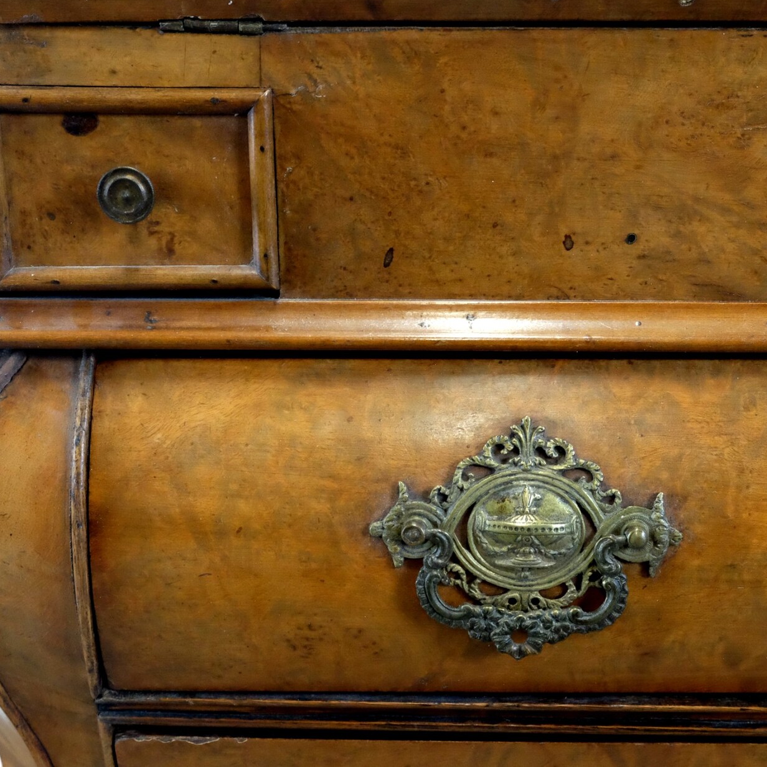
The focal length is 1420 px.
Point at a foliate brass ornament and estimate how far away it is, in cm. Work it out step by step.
Position in the image: (525, 543)
Edges: (371, 531), (676, 543)
Size in pixels = √((676 - 371)² + (543 - 531)²) = 305 px
True size ≈ 12.1 cm
Depth = focal length · true size / size in pixels = 1420 · 12.1 / 305 = 56.3 cm
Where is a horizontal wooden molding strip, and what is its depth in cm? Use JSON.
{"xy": [463, 330], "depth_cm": 57.3}
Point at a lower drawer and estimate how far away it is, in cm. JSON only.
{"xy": [700, 436], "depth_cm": 57.3}
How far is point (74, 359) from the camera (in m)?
0.587
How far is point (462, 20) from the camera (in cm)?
55.0
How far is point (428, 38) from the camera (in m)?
0.553
